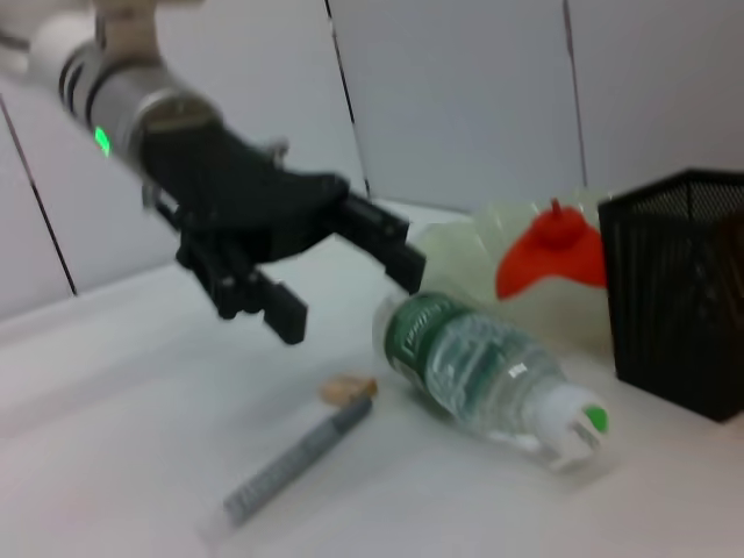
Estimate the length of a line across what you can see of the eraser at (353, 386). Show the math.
Physical size ≈ 3.8 cm
Opposite edges: (321, 397), (374, 379)
Apparent size = √((374 - 321)² + (397 - 379)²) = 56 px
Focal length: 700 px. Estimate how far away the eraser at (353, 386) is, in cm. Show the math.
Distance = focal length · physical size / apparent size = 700 · 3.8 / 56 = 47.5 cm
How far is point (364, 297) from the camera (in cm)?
63.0
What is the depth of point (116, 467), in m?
0.44
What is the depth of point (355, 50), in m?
0.90
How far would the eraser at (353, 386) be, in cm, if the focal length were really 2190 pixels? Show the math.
Distance = focal length · physical size / apparent size = 2190 · 3.8 / 56 = 148.6 cm
